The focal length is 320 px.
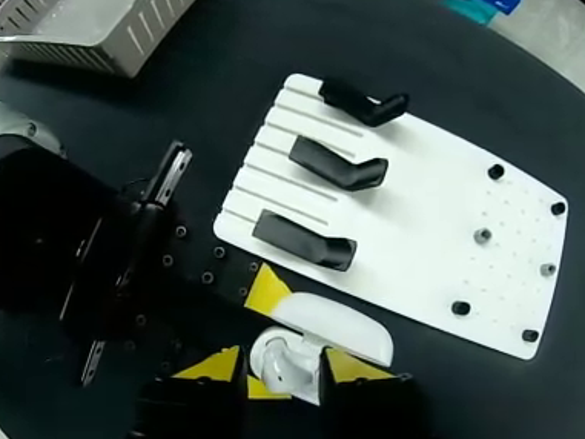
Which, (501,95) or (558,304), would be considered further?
(501,95)

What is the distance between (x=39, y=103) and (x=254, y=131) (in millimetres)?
298

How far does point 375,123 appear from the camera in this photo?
0.246 metres

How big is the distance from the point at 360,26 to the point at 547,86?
0.238 metres

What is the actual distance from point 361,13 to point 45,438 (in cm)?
58.4

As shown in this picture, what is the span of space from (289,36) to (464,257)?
0.870 feet

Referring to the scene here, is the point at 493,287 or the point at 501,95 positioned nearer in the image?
the point at 493,287

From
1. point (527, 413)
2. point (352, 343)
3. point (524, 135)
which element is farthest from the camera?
point (524, 135)

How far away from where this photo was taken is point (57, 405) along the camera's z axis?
0.724 feet

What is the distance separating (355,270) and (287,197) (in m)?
0.075

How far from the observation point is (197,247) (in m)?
0.136

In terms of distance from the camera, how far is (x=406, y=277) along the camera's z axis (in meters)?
0.231

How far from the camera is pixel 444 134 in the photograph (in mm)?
253

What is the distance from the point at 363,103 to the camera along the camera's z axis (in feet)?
0.785

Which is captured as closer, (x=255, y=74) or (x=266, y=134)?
(x=266, y=134)

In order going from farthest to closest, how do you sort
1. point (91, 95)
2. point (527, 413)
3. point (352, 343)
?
point (91, 95), point (527, 413), point (352, 343)

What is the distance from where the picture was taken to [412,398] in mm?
78

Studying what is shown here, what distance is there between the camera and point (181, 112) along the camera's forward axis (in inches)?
10.95

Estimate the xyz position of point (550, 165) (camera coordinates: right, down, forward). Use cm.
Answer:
(26.6, -5.8, 25.2)

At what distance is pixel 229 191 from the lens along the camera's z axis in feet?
0.823

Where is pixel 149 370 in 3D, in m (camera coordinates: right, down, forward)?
(-0.119, 0.126, 0.230)

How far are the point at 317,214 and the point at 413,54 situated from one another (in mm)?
200

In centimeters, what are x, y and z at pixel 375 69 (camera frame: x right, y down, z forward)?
(8.0, -14.4, 28.0)
